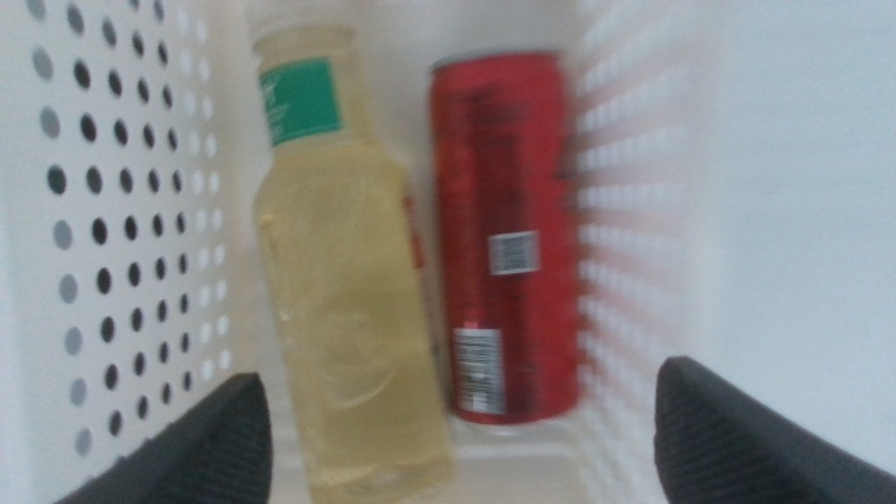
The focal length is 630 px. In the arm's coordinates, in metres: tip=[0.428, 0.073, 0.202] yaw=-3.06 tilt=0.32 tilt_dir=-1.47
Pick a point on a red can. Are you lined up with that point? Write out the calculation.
Red can: pixel (507, 230)
Going straight down, the gripper lands at: (463, 321)
Offset right in the image ≈ 0.017 m
Offset up in the image ≈ 0.034 m
Image right, in the arm's axes = (cos(yaw), sin(yaw)) = (cos(-3.06), sin(-3.06)) = (-0.997, -0.082)
Image up, in the arm's axes = (-sin(yaw), cos(yaw)) = (0.082, -0.997)
Move = offset right * image right + offset up * image up = 0.017 * (-0.997, -0.082) + 0.034 * (0.082, -0.997) = (-0.014, -0.035) m
Target = tip + move = (0.428, 0.073) + (-0.014, -0.035) = (0.414, 0.038) m
Distance to move = sqrt((-0.014)^2 + (-0.035)^2) = 0.038 m
Lined up (within 0.02 m)? 0.038 >= 0.02, so no
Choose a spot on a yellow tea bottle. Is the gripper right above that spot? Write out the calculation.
Yellow tea bottle: pixel (350, 308)
Going straight down, the gripper lands at: (463, 321)
Offset right in the image ≈ -0.039 m
Offset up in the image ≈ 0.008 m
Image right, in the arm's axes = (cos(yaw), sin(yaw)) = (cos(-3.06), sin(-3.06)) = (-0.997, -0.082)
Image up, in the arm's axes = (-sin(yaw), cos(yaw)) = (0.082, -0.997)
Move = offset right * image right + offset up * image up = -0.039 * (-0.997, -0.082) + 0.008 * (0.082, -0.997) = (0.040, -0.005) m
Target = tip + move = (0.428, 0.073) + (0.040, -0.005) = (0.468, 0.068) m
Distance to move = sqrt(0.040^2 + (-0.005)^2) = 0.040 m
Lined up (within 0.02 m)? 0.040 >= 0.02, so no
